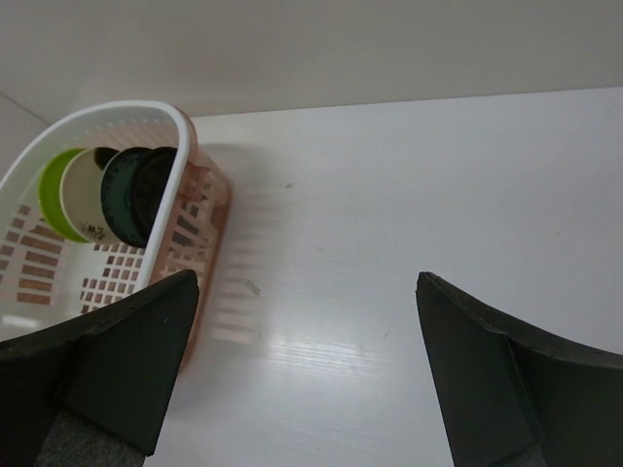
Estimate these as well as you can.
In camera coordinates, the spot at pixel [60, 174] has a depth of 56.0 centimeters.
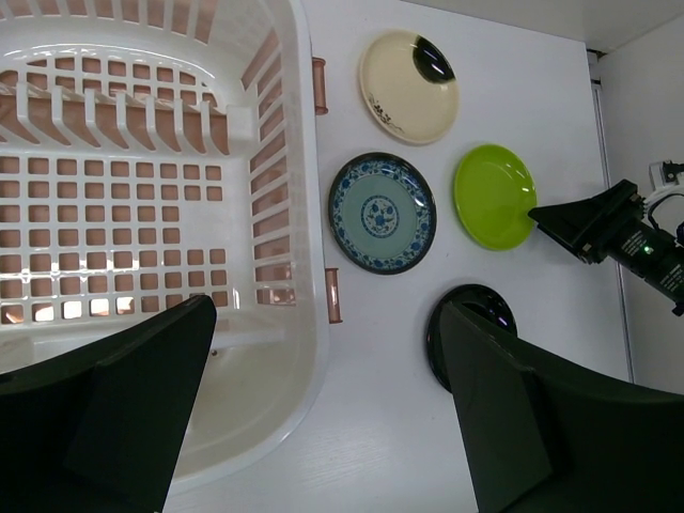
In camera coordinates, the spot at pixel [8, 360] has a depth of 32.4 centimeters.
